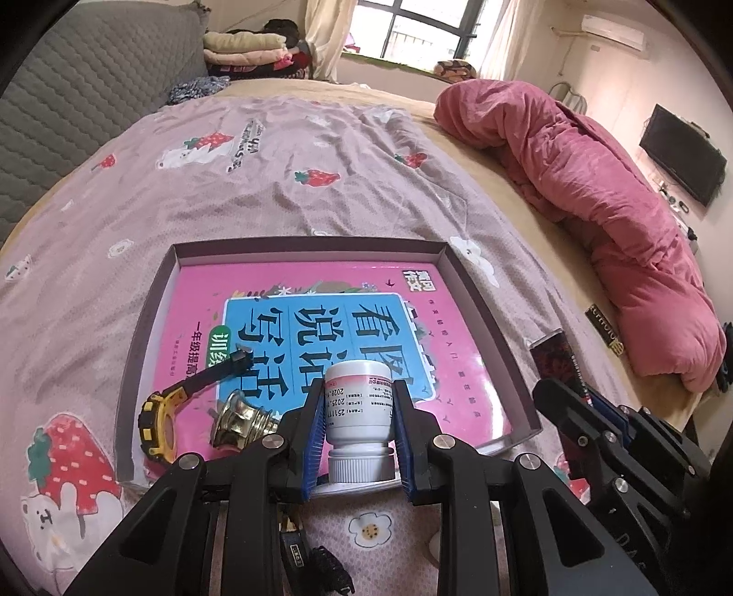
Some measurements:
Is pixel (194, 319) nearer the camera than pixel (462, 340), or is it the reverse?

pixel (194, 319)

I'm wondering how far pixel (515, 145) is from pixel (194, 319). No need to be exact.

838 millimeters

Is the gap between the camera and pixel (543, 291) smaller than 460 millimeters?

yes

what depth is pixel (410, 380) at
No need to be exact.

222 millimeters

